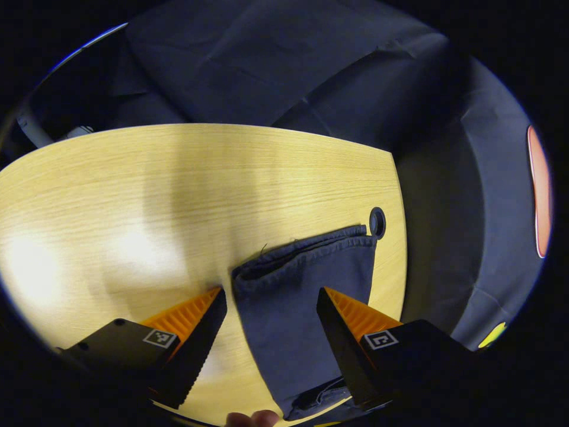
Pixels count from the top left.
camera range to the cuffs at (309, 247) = 7.6 in
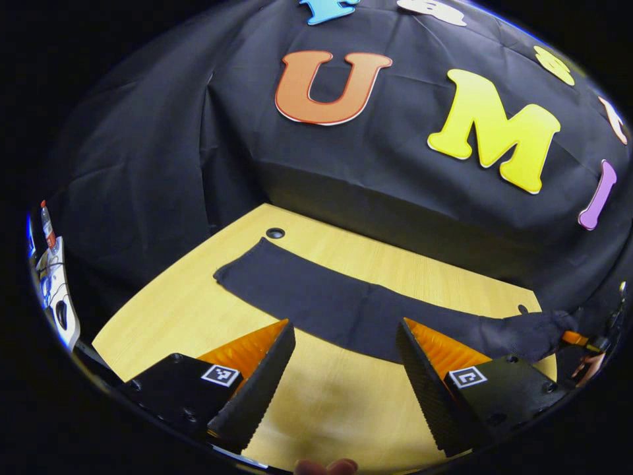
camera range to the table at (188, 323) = 12.4 in
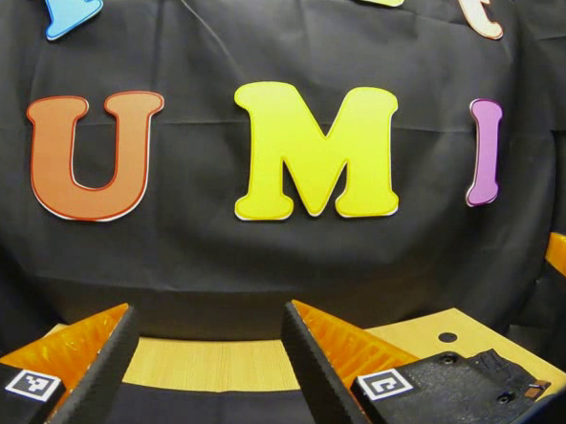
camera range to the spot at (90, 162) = 19.2 in
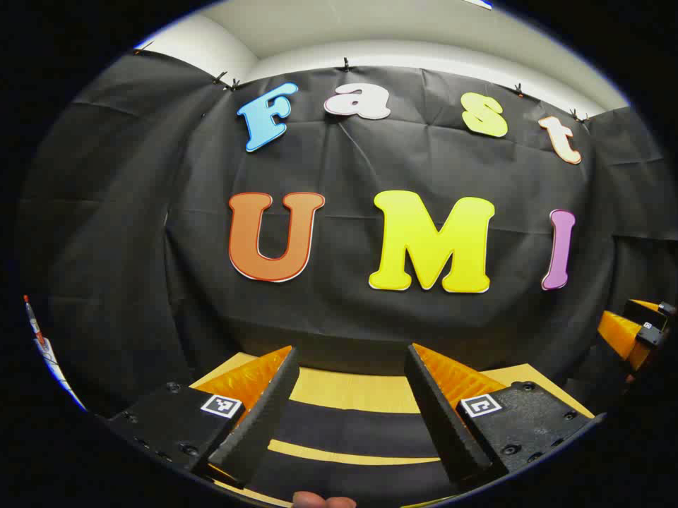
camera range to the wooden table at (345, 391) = 20.2 in
